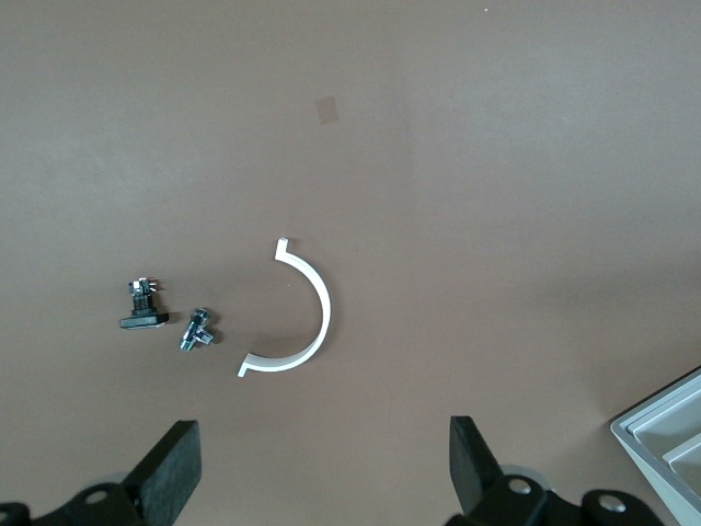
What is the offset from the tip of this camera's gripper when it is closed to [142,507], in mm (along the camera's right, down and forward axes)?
(-46, 2, -52)

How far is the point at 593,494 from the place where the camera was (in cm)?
10.0

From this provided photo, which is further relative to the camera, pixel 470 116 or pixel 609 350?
pixel 609 350

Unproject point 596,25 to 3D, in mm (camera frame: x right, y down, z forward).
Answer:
(278, -277, 481)

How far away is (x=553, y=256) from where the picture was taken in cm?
53.6

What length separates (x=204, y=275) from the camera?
0.56 meters

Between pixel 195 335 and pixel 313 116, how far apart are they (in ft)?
1.05

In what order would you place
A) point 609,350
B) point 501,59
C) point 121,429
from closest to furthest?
1. point 501,59
2. point 609,350
3. point 121,429

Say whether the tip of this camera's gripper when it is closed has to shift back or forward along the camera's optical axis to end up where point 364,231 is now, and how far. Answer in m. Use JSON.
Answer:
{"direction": "forward", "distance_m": 0.374}

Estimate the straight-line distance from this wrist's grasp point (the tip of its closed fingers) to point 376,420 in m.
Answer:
0.45

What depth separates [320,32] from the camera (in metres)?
0.49

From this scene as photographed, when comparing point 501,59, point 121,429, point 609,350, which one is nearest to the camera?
point 501,59

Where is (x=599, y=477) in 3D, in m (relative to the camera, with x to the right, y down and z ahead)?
(0.348, 0.297, 0.596)

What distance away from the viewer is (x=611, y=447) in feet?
1.92

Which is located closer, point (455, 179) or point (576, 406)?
point (455, 179)

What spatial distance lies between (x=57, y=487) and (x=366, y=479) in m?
0.46

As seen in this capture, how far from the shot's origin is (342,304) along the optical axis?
0.56 metres

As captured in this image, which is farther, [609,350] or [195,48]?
[609,350]

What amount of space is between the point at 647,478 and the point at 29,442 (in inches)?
33.70

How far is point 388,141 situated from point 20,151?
46.5 centimetres

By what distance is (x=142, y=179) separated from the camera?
535 mm

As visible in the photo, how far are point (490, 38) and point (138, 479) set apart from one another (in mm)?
539

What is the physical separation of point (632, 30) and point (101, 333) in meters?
0.76

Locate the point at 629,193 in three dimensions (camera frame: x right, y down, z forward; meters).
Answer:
(0.338, -0.091, 0.517)

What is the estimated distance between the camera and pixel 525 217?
52.8 cm

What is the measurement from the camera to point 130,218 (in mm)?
546

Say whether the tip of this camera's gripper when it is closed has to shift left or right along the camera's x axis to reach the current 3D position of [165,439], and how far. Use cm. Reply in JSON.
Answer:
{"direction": "left", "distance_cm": 4.9}
